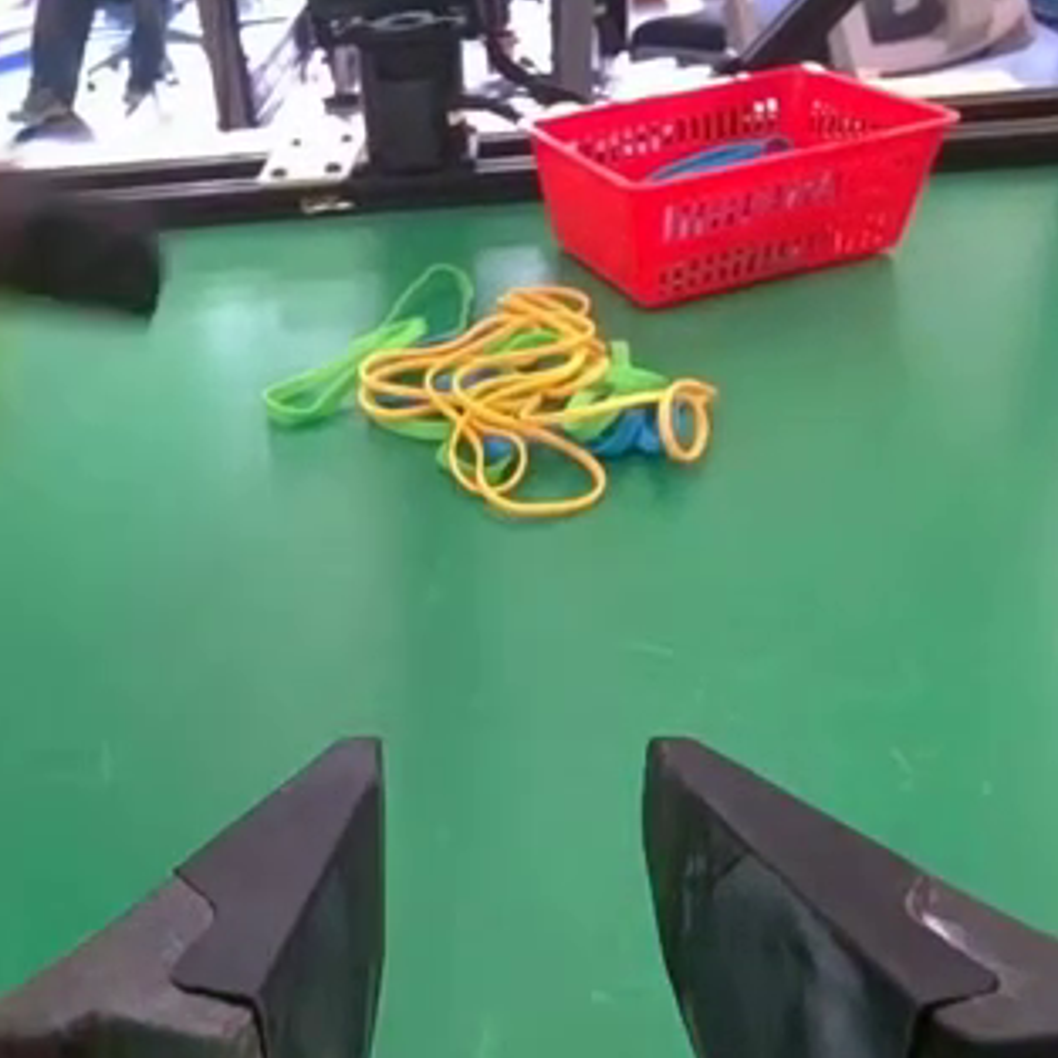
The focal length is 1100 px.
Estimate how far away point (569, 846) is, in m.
0.247
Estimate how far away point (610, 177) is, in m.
0.425
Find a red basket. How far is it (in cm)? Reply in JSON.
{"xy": [714, 231], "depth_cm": 43.7}
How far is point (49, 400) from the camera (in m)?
0.447
